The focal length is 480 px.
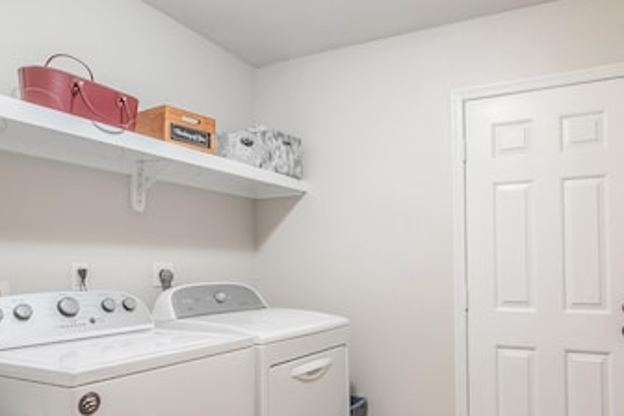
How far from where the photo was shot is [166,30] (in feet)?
8.55

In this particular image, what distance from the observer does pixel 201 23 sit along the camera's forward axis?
8.81ft

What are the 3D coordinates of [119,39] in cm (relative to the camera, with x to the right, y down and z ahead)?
(-86, -75, 236)

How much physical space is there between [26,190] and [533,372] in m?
2.31

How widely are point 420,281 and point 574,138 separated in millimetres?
1012

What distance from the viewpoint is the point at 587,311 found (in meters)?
2.09

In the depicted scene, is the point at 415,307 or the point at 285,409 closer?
the point at 285,409

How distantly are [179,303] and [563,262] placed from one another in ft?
5.89

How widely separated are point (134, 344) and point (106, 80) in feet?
4.13

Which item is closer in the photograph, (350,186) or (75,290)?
(75,290)

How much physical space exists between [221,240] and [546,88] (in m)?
1.89

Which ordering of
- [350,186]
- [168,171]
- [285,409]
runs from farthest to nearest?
[350,186]
[168,171]
[285,409]

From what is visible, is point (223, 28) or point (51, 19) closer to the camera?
point (51, 19)

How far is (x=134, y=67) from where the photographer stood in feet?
7.94

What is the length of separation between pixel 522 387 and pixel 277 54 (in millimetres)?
2314

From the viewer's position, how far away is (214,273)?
273 centimetres

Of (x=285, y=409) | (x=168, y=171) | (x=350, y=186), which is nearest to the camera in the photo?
(x=285, y=409)

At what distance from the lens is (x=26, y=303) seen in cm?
164

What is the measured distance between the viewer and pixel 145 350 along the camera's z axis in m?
1.45

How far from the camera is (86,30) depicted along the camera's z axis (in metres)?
2.22

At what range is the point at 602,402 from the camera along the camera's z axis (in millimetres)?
2009

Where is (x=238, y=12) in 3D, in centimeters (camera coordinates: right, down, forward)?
(-35, -96, 256)

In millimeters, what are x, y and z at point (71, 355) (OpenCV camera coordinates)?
(-684, 432, 1406)
